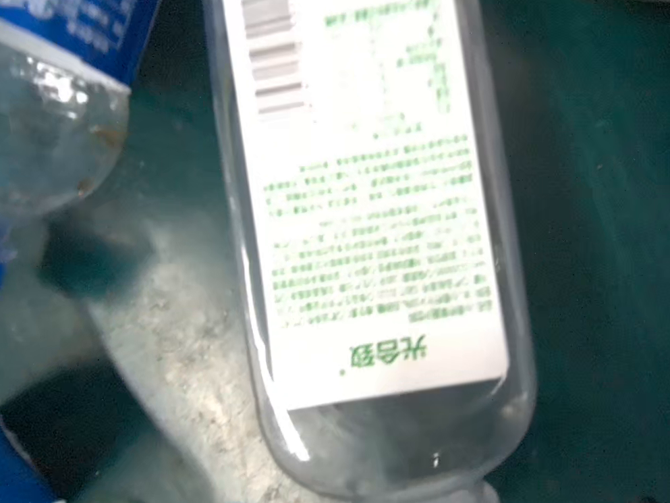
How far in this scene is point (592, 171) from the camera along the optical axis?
4.93 inches

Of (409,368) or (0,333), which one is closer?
(409,368)

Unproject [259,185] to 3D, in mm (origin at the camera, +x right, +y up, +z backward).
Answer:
(-15, 13, -105)

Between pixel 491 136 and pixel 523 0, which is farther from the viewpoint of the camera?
pixel 523 0

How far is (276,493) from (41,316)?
0.095 meters

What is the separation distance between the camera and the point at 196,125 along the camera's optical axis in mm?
160

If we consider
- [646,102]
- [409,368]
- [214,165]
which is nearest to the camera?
[409,368]

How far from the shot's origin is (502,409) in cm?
9.3

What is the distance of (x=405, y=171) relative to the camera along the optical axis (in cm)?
9.8

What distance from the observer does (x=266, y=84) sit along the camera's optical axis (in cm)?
10.6

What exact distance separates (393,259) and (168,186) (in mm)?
93

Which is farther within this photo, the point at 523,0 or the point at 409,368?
the point at 523,0

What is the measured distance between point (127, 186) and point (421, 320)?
0.114 meters

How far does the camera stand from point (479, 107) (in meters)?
0.096

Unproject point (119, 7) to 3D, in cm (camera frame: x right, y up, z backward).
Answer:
(-5.0, 5.6, -12.5)

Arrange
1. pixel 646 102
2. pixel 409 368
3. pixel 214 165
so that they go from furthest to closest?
pixel 214 165, pixel 646 102, pixel 409 368

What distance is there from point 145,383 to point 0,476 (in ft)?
0.126

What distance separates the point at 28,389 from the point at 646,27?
22.4cm

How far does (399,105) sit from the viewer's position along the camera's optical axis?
9.9 cm

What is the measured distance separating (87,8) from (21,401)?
12.0 cm

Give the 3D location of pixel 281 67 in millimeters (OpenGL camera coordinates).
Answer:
(-10, 38, -105)

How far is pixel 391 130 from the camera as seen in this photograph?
0.099 m

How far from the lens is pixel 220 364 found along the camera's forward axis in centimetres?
15.4
